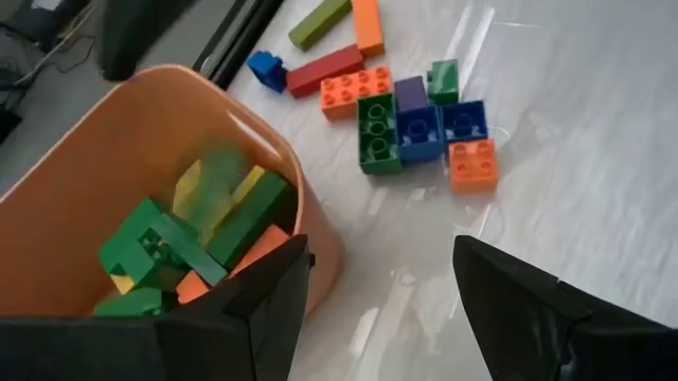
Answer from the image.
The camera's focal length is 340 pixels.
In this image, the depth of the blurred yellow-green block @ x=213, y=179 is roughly 10.2 inches.
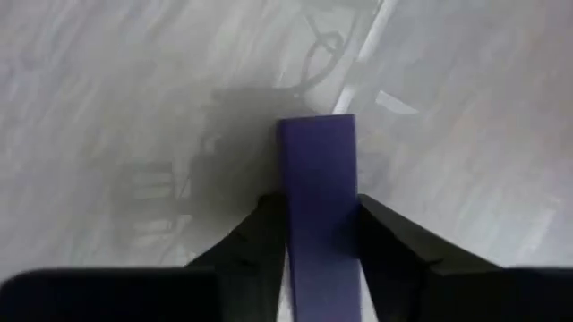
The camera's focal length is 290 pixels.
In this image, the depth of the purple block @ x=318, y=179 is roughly 3.6 inches.
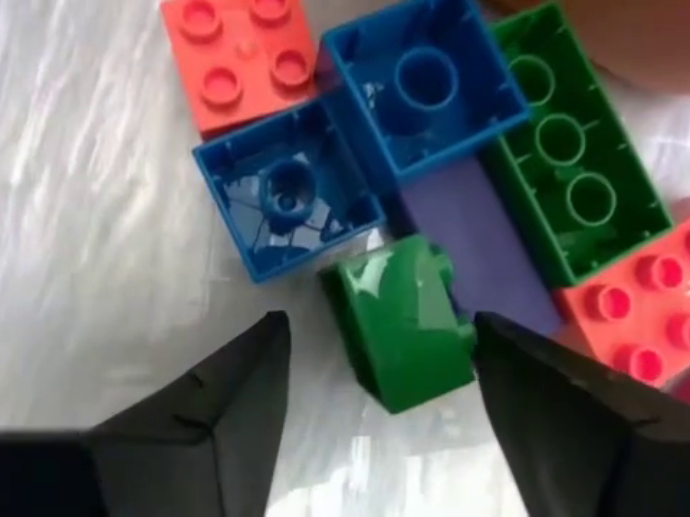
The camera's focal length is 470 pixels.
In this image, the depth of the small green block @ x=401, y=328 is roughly 3.8 inches.
